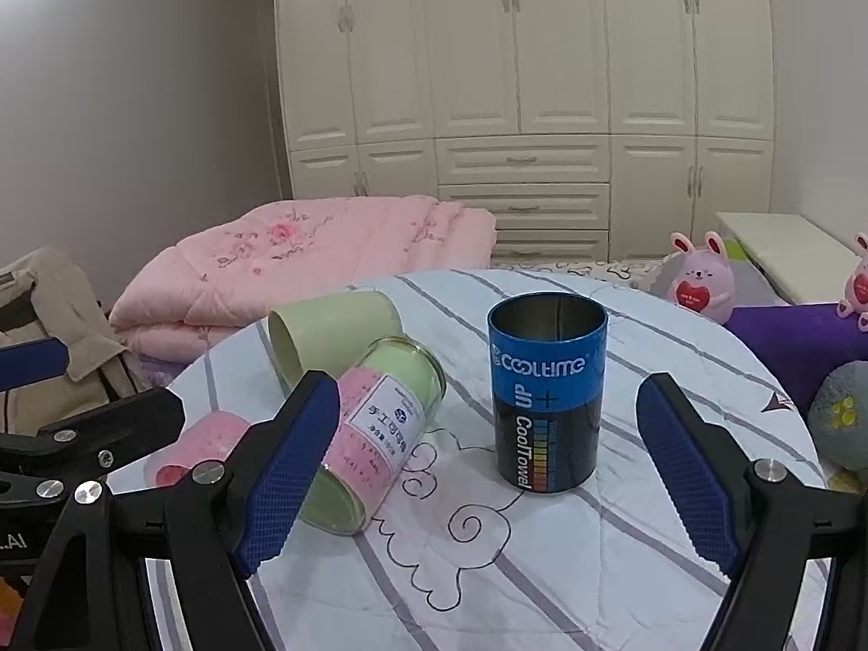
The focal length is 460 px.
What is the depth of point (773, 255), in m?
1.182
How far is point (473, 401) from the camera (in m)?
0.345
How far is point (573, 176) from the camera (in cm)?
201.5
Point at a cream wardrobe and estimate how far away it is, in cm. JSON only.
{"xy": [525, 0], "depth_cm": 178.0}
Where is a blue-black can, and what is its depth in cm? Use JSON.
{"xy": [546, 368], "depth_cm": 22.2}
